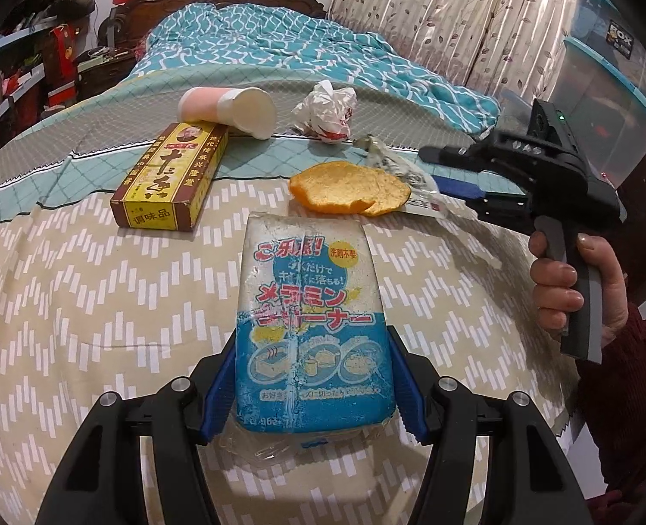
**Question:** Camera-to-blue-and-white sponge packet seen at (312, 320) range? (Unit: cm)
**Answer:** 9.6

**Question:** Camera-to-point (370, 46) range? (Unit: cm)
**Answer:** 113.8

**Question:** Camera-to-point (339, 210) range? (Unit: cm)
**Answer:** 18.7

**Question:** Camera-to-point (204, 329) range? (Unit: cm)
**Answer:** 12.0

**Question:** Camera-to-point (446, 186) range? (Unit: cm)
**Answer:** 22.7

